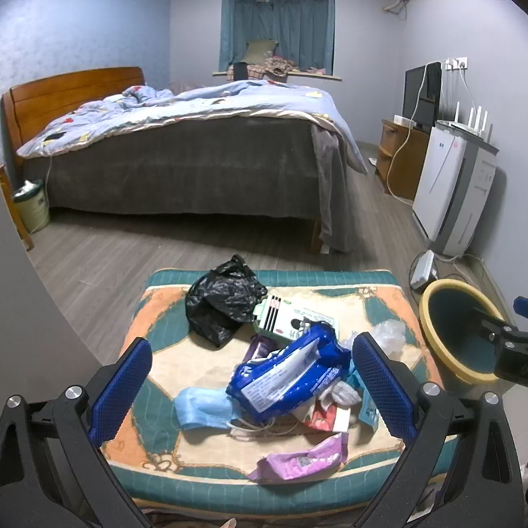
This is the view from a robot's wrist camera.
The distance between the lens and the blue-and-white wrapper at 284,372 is 26.5 cm.
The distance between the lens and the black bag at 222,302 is 39.2 cm.
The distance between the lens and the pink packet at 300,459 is 21.4 cm.
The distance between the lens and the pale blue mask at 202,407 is 26.8 cm.
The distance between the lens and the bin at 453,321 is 46.0 cm.
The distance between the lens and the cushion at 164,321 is 40.2 cm.
